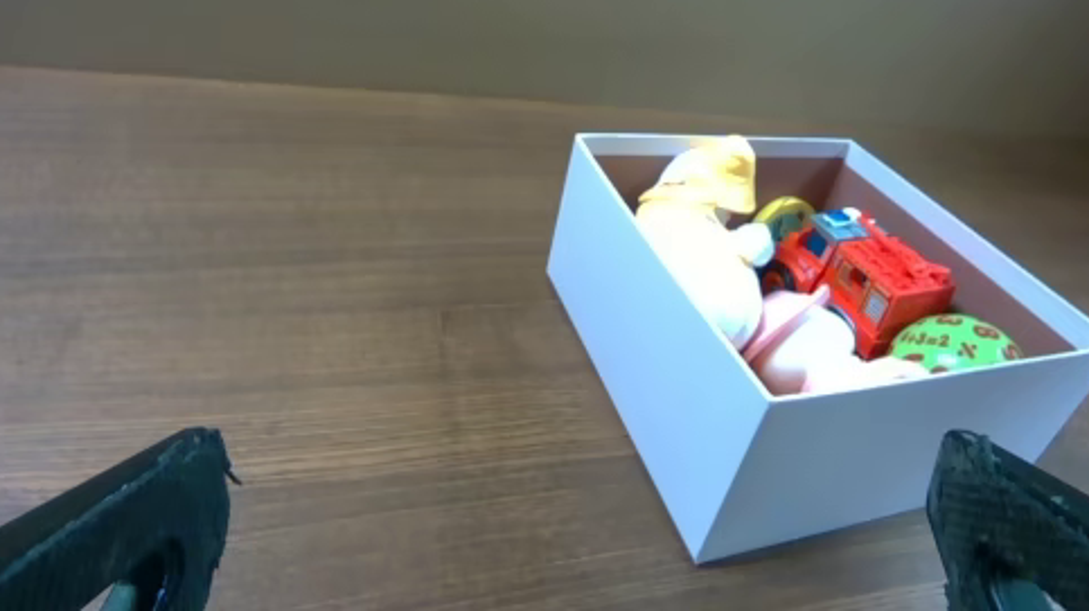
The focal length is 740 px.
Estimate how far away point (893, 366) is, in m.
0.333
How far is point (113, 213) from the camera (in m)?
0.402
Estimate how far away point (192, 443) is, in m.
0.087
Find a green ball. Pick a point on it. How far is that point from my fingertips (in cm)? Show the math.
Where the fingertips would meet: at (577, 466), depth: about 9.5 cm
Green ball: at (950, 341), depth: about 33.4 cm
Ahead = object depth - fingertip depth = 33.4 - 9.5 = 23.9 cm
Right of the fingertips: about 16.8 cm
Down from the fingertips: about 2.8 cm
Distance = sqrt(ahead^2 + right^2 + down^2) = sqrt(23.9^2 + 16.8^2 + 2.8^2) = 29.3 cm
